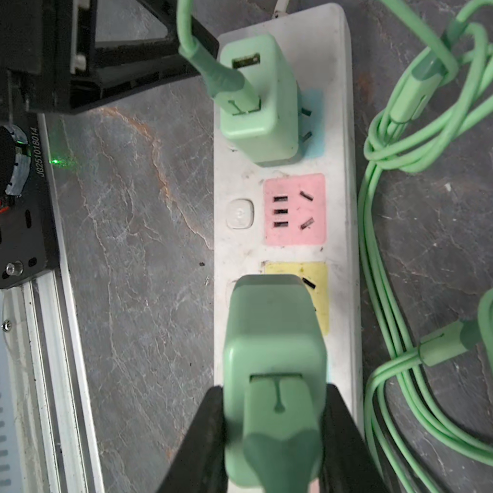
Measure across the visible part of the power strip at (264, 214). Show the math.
True size ≈ 7.8 cm
Opposite edges: (214, 216), (356, 213)
Size in the image = √((356 - 214)² + (216 - 213)²) = 142 px
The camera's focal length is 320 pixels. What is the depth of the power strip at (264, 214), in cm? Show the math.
Depth = focal length × true size / size in the image = 320 × 7.8 / 142 = 17.6 cm
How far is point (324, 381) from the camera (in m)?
0.080
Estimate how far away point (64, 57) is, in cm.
11.8
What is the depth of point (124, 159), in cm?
25.2
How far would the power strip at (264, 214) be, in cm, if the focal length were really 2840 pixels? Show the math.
Depth = focal length × true size / size in the image = 2840 × 7.8 / 142 = 156.0 cm
